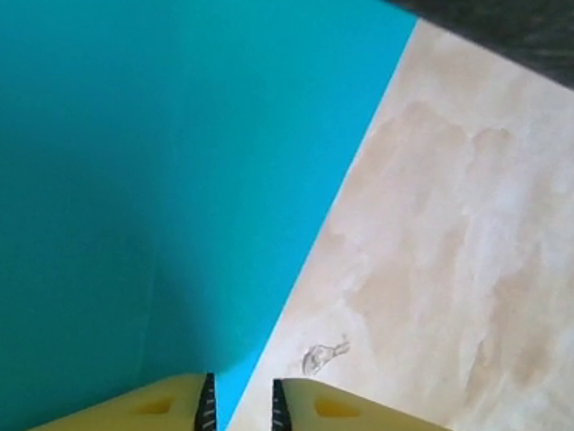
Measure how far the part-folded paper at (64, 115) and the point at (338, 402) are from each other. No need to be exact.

5 centimetres.

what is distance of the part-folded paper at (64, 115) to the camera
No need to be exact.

7 centimetres.

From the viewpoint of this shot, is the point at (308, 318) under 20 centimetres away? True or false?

True.

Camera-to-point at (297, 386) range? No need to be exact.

9 centimetres.

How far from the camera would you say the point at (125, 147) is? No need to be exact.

8 centimetres.

